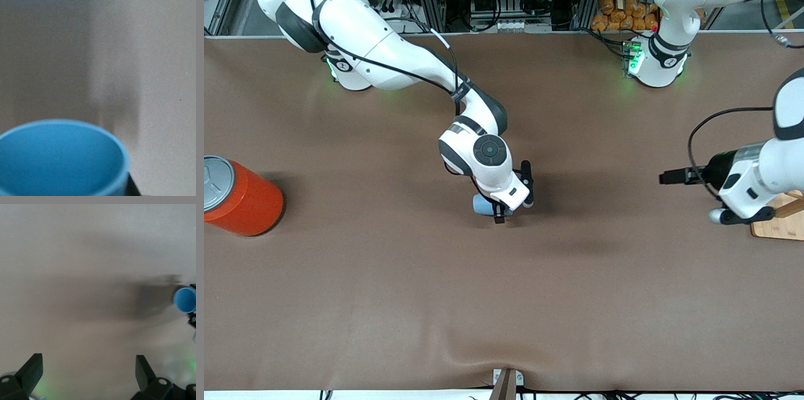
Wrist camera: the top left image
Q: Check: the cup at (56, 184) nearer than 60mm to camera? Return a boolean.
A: False
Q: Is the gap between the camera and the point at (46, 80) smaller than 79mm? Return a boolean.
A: False
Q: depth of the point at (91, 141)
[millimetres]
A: 147
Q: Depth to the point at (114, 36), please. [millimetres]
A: 166
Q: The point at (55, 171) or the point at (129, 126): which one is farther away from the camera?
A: point at (129, 126)
